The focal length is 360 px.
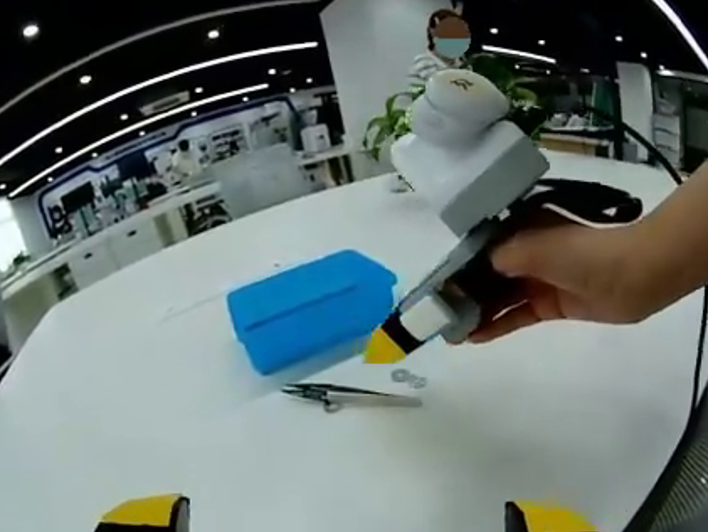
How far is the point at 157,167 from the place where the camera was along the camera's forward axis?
4.316m

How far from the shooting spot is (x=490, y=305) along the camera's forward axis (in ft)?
0.671

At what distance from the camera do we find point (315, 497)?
0.194 m

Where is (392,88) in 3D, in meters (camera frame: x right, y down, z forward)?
(0.332, -1.578, 2.837)

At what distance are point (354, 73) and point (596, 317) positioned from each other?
3594 mm

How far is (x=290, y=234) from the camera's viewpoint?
0.772 meters

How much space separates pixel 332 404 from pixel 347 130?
3.732 meters

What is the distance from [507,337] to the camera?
0.312 m

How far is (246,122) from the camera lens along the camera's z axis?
449.0 cm

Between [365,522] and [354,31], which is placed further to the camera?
[354,31]

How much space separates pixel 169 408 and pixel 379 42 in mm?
3256

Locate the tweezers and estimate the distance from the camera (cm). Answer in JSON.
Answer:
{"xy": [348, 391], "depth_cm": 28.6}

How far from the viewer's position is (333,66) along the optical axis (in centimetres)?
341.1

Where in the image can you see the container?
(306, 305)

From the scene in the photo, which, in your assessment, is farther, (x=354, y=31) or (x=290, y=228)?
(x=354, y=31)

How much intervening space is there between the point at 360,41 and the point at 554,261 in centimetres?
346.2

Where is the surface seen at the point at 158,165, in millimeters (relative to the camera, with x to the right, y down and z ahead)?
(-2692, -1516, 4320)

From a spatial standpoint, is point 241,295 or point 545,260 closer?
point 545,260

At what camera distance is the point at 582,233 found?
150 mm
